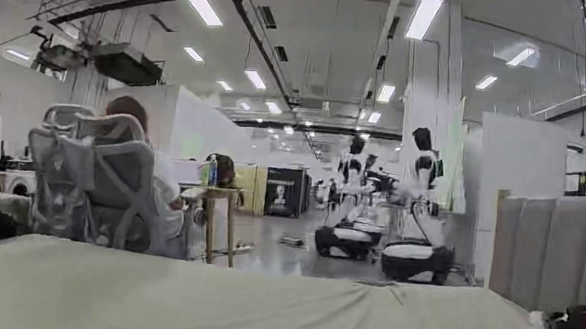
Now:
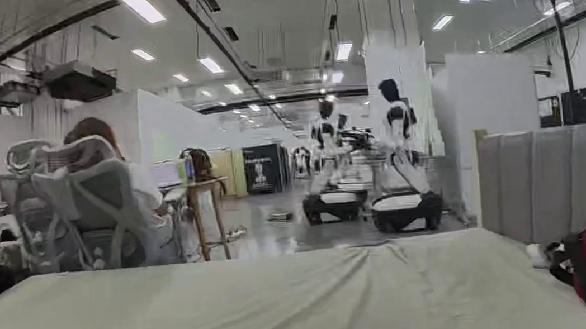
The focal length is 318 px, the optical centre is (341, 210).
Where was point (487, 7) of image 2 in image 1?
[532, 74]
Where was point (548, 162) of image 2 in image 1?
[566, 230]
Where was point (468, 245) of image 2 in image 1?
[470, 302]
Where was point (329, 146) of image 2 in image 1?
[353, 182]
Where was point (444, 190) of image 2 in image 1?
[457, 248]
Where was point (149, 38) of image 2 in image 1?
[201, 39]
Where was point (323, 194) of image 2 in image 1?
[337, 228]
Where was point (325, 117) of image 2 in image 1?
[354, 153]
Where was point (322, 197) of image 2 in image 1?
[336, 231]
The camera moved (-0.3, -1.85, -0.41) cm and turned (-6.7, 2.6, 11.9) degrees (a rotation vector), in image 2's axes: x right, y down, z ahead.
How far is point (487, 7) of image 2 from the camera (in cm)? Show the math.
Match in image 1: (532, 74)
Lens distortion: too large to triangulate
Depth ≈ 600.1 cm
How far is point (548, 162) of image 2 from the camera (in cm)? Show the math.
Match in image 1: (566, 230)
Lens distortion: too large to triangulate
Depth ≈ 72.7 cm
